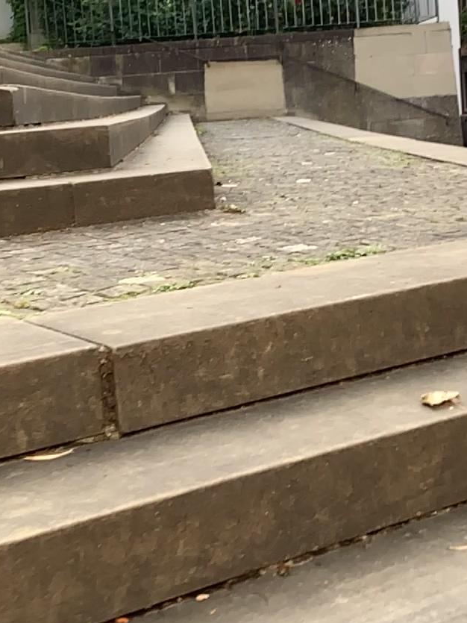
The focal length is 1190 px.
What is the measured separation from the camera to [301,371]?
2121 millimetres

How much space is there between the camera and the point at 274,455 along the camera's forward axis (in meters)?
1.74

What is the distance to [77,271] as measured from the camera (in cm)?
256

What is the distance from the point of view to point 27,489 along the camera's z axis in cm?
167

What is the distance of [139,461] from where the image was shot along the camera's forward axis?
69.8 inches

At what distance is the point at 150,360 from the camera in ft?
6.40

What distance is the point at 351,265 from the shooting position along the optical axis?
2.38m

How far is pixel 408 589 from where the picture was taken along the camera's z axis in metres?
1.64
